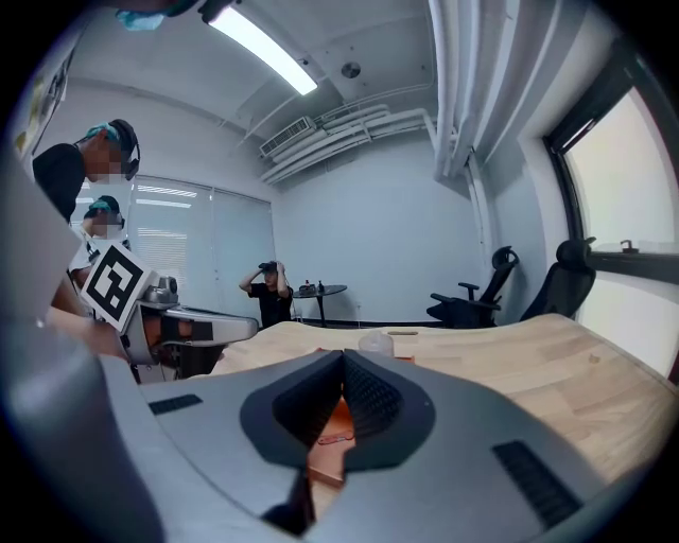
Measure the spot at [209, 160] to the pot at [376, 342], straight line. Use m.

I'd say 2.93 m.

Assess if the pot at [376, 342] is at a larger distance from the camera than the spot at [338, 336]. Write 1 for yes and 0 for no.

0

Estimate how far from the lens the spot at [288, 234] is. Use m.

About 2.68 m from the camera.

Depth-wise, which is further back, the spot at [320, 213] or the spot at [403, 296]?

The spot at [320, 213] is more distant.

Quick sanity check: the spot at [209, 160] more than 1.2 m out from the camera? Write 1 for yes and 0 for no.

1

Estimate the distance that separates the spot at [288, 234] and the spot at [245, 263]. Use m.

About 0.87 m.

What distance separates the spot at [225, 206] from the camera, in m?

Roughly 1.92 m.

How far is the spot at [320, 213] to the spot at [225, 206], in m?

About 1.43 m apart.

